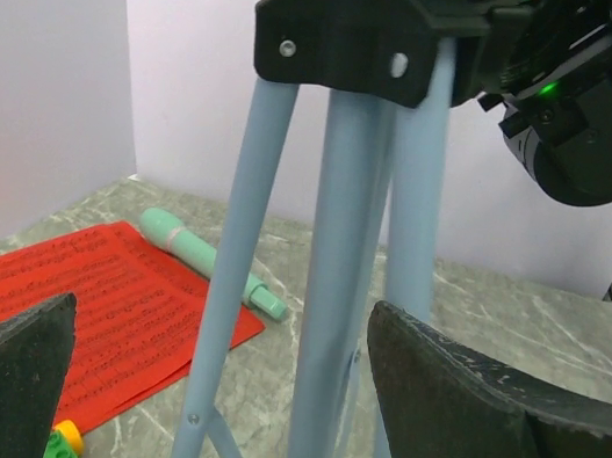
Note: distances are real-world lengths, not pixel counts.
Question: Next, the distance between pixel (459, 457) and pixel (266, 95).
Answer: About 110 millimetres.

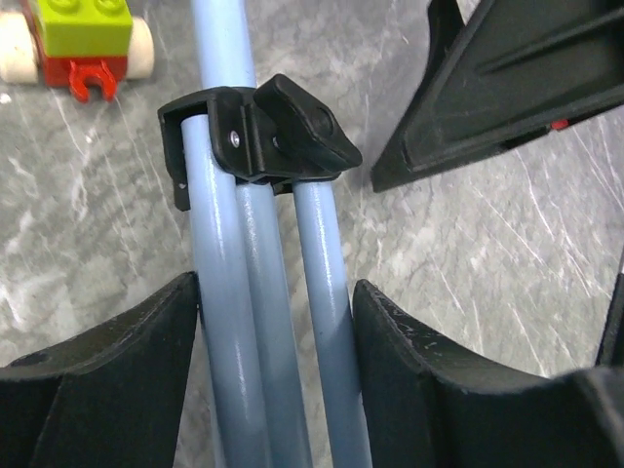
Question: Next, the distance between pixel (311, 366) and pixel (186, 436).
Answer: About 65 millimetres.

